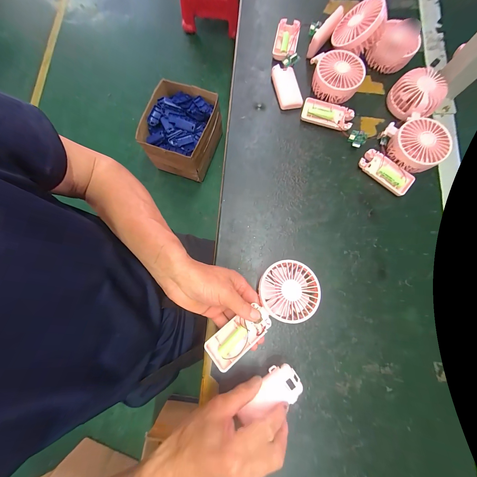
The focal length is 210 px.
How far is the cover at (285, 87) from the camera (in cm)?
40.0
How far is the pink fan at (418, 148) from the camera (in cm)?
37.0
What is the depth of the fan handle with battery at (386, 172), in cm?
37.8
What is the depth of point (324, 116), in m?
0.390
